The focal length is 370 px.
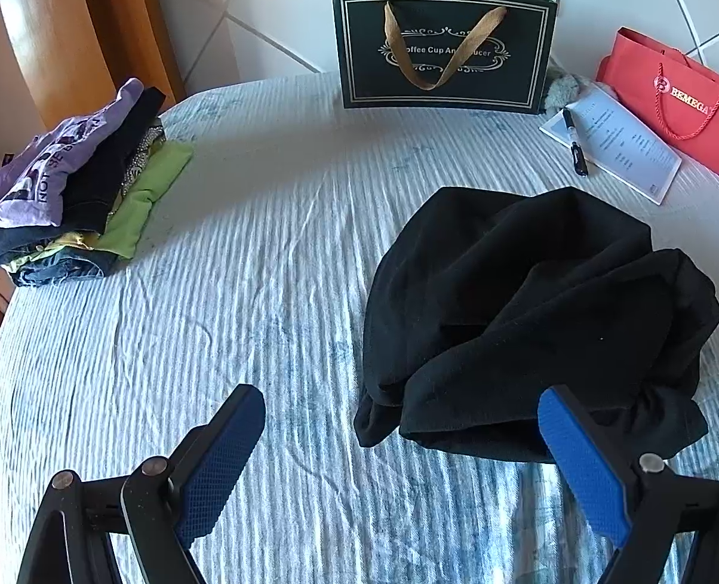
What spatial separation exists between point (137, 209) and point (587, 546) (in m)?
0.540

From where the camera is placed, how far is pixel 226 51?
0.700 m

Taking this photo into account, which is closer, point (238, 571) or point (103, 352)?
point (238, 571)

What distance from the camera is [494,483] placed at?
20.3 centimetres

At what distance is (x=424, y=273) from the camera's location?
21.6 centimetres

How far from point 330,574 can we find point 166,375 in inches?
7.97

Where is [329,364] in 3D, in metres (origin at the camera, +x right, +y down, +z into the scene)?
(-0.022, 0.054, 0.268)

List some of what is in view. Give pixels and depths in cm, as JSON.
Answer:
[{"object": "black marker pen", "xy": [575, 143], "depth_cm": 37.1}, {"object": "ribbed white-and-blue patterned bedspread", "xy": [260, 252], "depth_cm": 34.0}, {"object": "printed white sheet", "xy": [618, 141], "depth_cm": 38.2}, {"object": "crumpled black fabric garment", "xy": [529, 317], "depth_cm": 16.6}]

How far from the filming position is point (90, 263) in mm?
339

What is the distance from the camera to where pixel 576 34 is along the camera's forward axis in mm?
574

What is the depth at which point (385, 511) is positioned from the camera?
0.203 meters

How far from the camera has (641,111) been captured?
39.8cm

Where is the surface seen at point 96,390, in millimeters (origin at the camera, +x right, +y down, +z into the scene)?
(-254, 93, 274)

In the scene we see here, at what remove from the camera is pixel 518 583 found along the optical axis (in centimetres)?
16.1

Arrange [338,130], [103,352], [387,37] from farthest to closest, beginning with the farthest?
[338,130]
[387,37]
[103,352]

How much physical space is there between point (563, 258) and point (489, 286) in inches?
2.50

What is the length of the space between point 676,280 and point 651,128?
43.3 cm

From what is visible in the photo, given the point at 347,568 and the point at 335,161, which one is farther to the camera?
the point at 335,161
